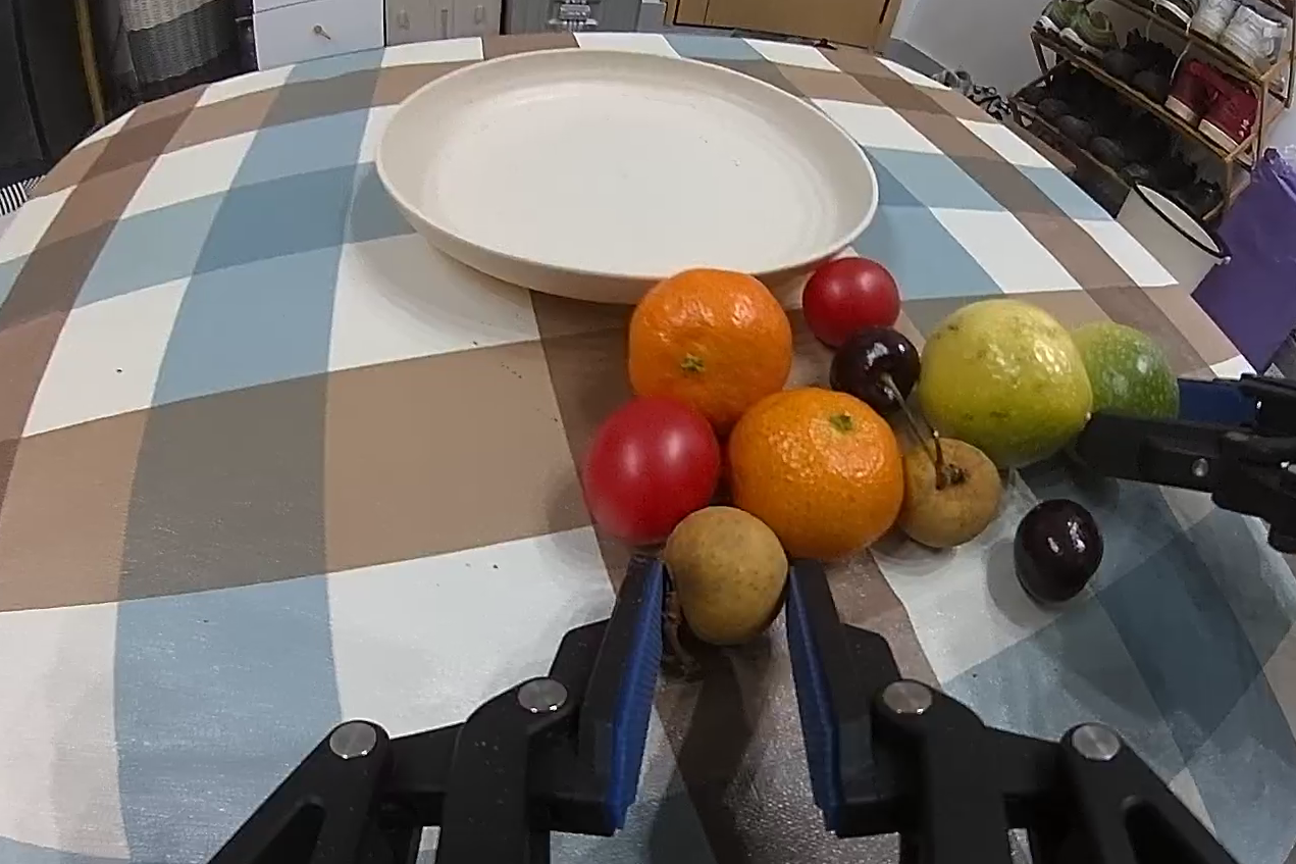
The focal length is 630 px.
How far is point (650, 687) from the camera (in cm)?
9.9
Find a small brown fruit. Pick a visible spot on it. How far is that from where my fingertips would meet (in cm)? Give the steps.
Where the fingertips would meet: pixel (723, 579), depth ≈ 13.1 cm
Small brown fruit: pixel (953, 499), depth ≈ 14.4 cm
Ahead = object depth - fingertip depth = 14.4 - 13.1 = 1.3 cm
Right of the fingertips ≈ 5.6 cm
Down from the fingertips ≈ -1.4 cm
Total distance = sqrt(ahead^2 + right^2 + down^2) = sqrt(1.3^2 + 5.6^2 + (-1.4)^2) = 5.9 cm
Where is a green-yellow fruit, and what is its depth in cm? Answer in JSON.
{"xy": [1004, 385], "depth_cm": 15.2}
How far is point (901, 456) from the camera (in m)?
0.15
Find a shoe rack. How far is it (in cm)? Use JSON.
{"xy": [1186, 39], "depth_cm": 94.7}
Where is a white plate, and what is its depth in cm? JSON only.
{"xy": [563, 172], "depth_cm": 23.9}
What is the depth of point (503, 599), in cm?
12.9
